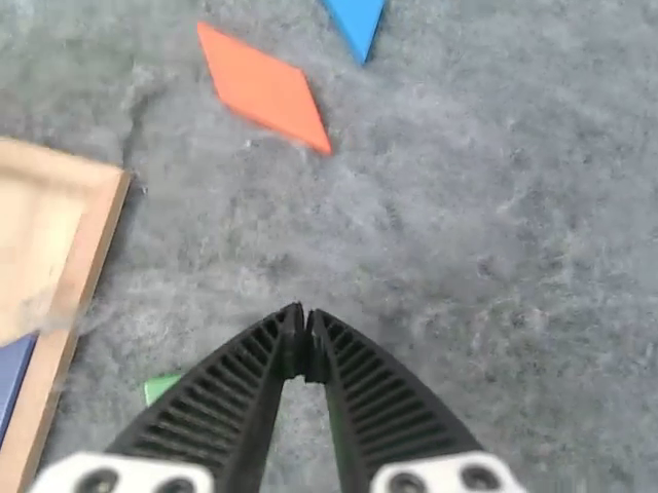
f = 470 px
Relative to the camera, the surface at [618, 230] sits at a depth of 19.6 cm.
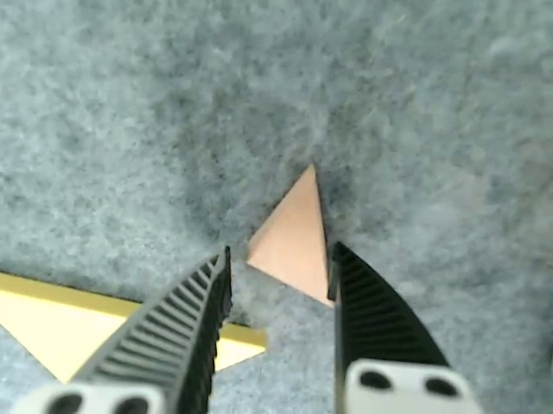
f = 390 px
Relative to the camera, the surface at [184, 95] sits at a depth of 11.9 cm.
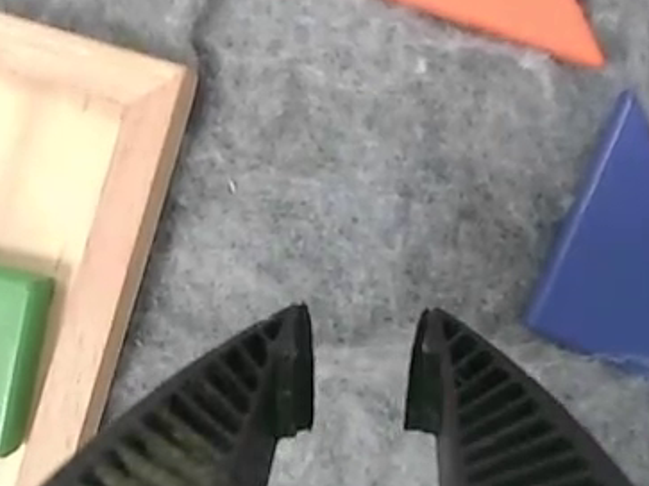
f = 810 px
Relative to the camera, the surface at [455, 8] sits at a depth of 14.9 cm.
